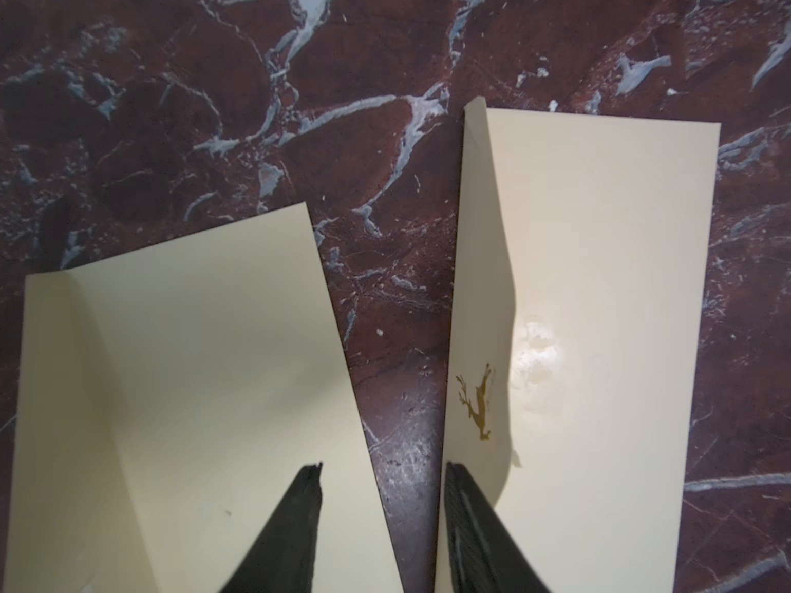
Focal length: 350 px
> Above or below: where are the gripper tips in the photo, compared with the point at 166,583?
above
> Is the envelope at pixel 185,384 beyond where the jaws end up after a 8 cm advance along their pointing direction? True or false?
false
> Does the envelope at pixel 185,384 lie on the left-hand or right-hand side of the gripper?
left
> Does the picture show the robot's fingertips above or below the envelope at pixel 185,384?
below
